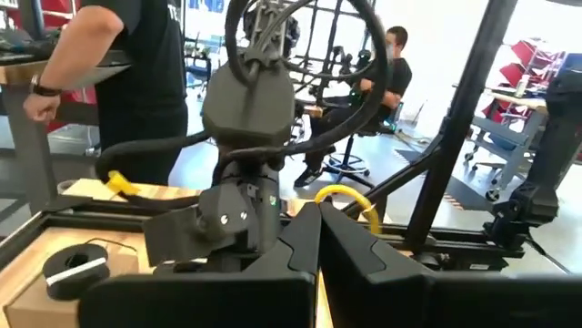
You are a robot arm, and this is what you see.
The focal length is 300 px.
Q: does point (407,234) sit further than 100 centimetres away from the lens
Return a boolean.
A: False
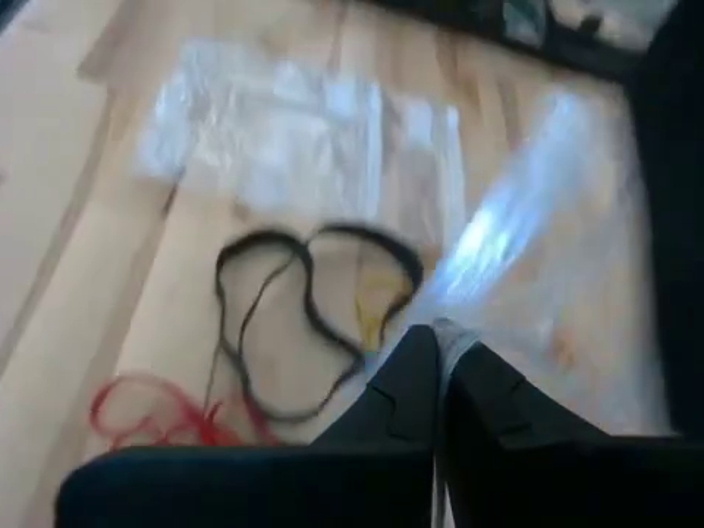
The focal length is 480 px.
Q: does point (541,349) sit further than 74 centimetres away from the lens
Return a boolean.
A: False
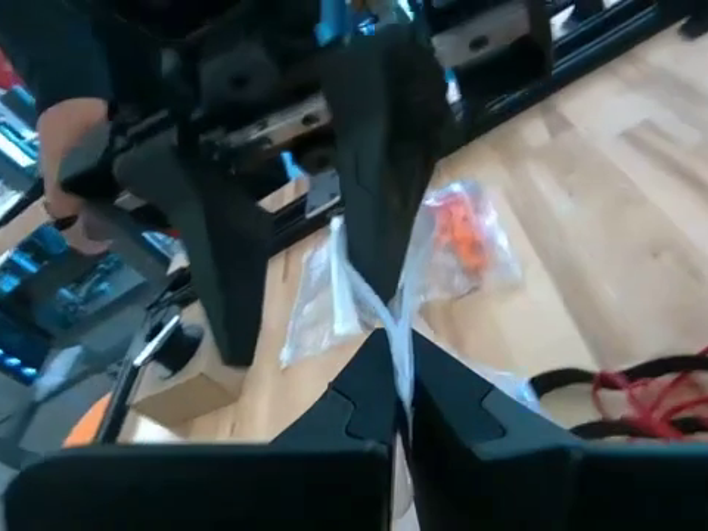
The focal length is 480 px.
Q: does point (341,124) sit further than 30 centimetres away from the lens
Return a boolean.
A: False
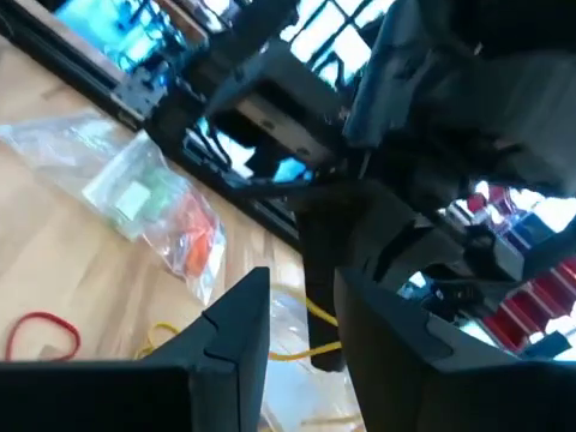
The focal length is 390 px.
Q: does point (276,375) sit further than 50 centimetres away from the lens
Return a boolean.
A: False
